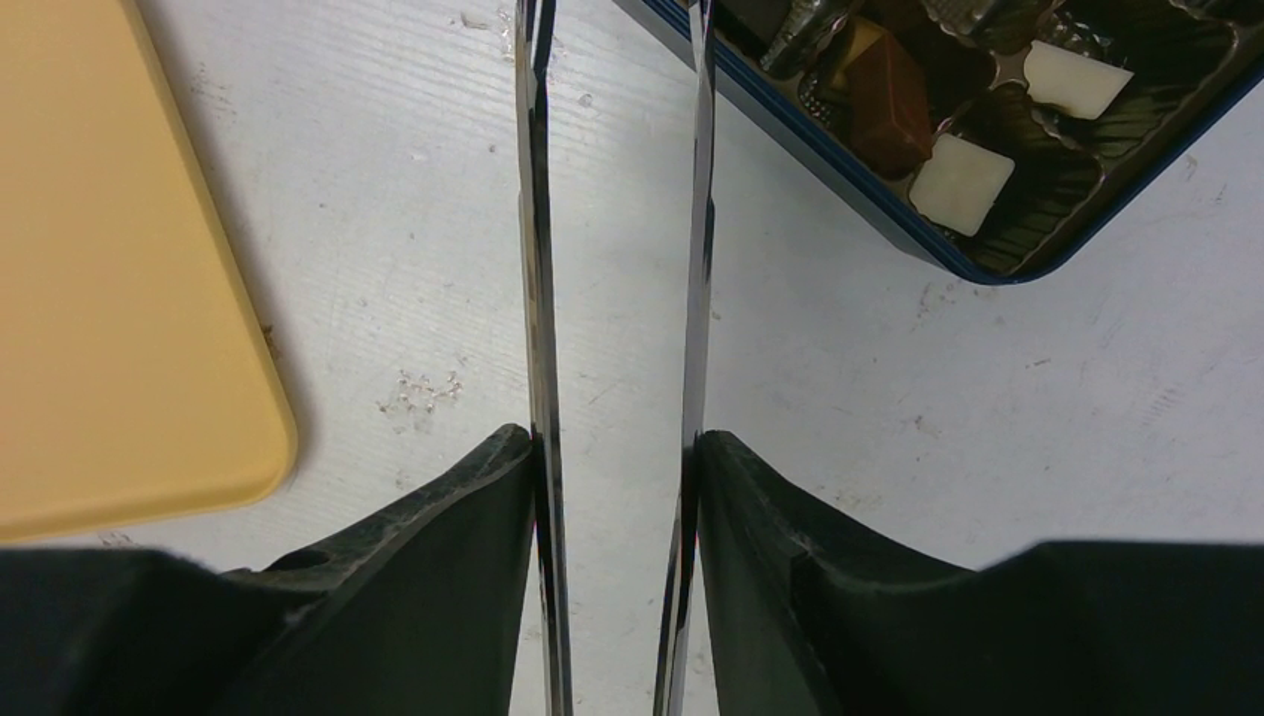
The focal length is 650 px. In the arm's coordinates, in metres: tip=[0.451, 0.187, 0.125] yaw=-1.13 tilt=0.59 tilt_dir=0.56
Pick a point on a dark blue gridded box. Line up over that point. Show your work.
Dark blue gridded box: pixel (1187, 44)
Where the gripper would land: (639, 324)
Error right in the image ≈ 0.154 m
Error up in the image ≈ 0.093 m
Image right, in the arm's axes = (cos(yaw), sin(yaw)) = (cos(-1.13), sin(-1.13)) = (0.427, -0.904)
Image up, in the arm's axes = (-sin(yaw), cos(yaw)) = (0.904, 0.427)
Move = error right · image right + error up · image up = 0.154 · (0.427, -0.904) + 0.093 · (0.904, 0.427) = (0.150, -0.100) m
Goal = tip + move = (0.451, 0.187) + (0.150, -0.100) = (0.601, 0.087) m
Distance to move = √(0.150² + (-0.100)²) = 0.180 m
Lined up to begin with (within 0.02 m)? 0.180 ≥ 0.02, so no
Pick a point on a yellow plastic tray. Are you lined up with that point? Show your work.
Yellow plastic tray: pixel (146, 421)
Where the gripper would land: (639, 324)
Error right in the image ≈ -0.215 m
Error up in the image ≈ -0.047 m
Image right, in the arm's axes = (cos(yaw), sin(yaw)) = (cos(-1.13), sin(-1.13)) = (0.427, -0.904)
Image up, in the arm's axes = (-sin(yaw), cos(yaw)) = (0.904, 0.427)
Move = error right · image right + error up · image up = -0.215 · (0.427, -0.904) + (-0.047) · (0.904, 0.427) = (-0.134, 0.174) m
Goal = tip + move = (0.451, 0.187) + (-0.134, 0.174) = (0.317, 0.361) m
Distance to move = √((-0.134)² + 0.174²) = 0.220 m
Lined up (within 0.02 m)? 0.220 ≥ 0.02, so no
